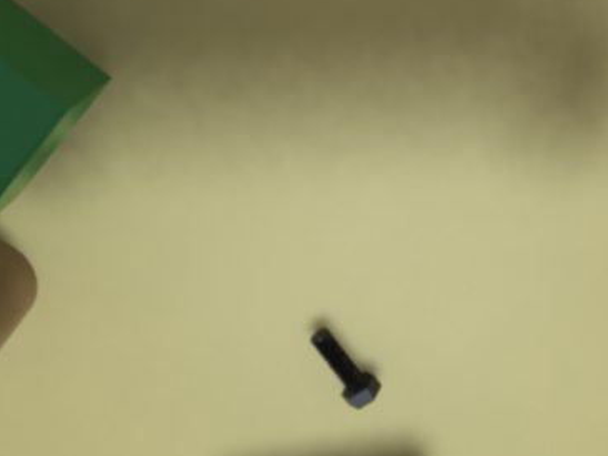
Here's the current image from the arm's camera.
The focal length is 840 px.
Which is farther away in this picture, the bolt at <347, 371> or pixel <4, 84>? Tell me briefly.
The bolt at <347, 371> is the more distant one.
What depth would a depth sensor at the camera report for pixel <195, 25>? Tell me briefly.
About 20 centimetres.
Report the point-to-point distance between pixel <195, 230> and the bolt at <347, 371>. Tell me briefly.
Estimated: 5 centimetres.
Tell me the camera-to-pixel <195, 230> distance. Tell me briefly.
Close to 22 centimetres.
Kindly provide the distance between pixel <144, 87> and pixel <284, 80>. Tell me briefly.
It's about 3 centimetres.
